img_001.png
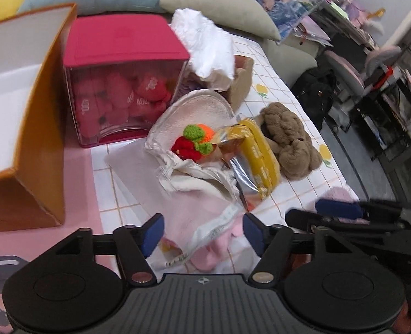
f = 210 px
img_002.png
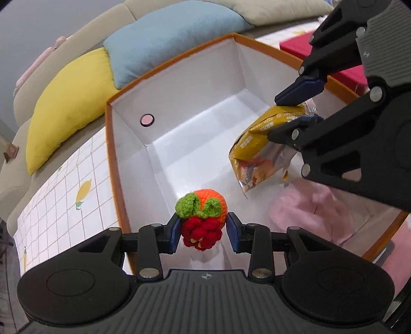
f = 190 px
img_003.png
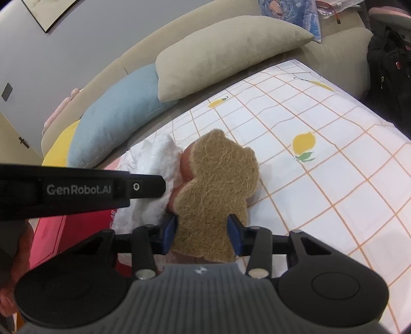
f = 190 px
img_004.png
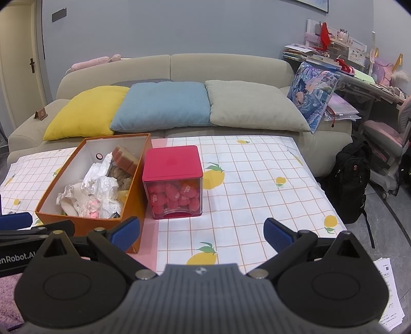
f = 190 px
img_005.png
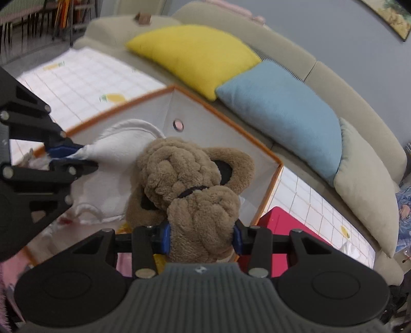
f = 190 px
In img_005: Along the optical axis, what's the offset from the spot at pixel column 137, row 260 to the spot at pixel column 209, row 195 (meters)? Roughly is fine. 0.05
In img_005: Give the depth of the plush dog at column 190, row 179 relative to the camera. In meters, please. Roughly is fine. 0.13
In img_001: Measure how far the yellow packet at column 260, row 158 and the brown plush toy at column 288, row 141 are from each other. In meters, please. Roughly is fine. 0.10
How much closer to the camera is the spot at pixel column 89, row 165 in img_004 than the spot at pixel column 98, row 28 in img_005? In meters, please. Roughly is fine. 0.08
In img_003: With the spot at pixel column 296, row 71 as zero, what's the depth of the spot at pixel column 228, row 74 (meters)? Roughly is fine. 0.08
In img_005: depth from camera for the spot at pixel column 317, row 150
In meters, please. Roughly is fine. 0.46
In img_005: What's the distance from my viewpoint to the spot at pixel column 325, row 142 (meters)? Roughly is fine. 0.46
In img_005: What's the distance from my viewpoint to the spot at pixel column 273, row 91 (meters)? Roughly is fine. 0.50
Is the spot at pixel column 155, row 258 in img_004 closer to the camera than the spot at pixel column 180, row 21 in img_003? yes
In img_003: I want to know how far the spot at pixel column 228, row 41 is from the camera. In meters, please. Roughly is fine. 0.39
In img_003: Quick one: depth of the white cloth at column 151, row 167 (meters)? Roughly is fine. 0.14
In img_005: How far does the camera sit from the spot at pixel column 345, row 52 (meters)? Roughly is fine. 0.78
